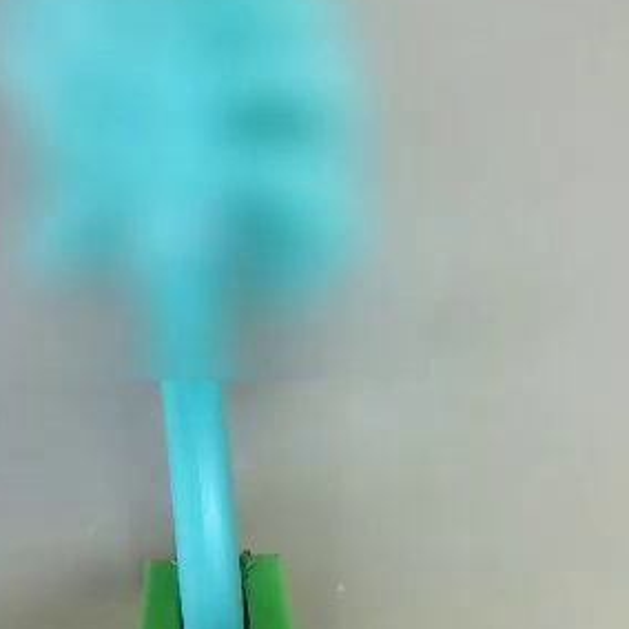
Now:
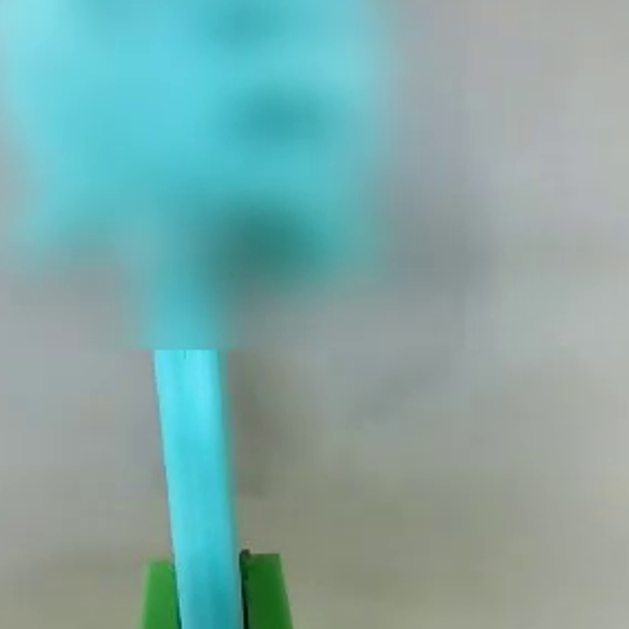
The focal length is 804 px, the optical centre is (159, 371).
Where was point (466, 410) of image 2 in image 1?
out of view
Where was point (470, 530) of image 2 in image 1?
out of view
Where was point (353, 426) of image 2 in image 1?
out of view
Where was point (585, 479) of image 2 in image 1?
[23, 413]
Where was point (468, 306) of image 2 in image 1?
out of view
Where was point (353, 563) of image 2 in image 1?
out of view
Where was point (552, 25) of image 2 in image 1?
out of view
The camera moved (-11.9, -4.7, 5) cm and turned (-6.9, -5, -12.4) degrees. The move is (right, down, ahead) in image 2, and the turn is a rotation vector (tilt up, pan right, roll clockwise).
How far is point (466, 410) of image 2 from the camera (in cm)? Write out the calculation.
In image 1: out of view, so can't triangulate
Estimated depth ≈ 17.6 cm
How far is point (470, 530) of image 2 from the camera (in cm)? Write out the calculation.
In image 1: out of view, so can't triangulate
Estimated depth ≈ 17.9 cm
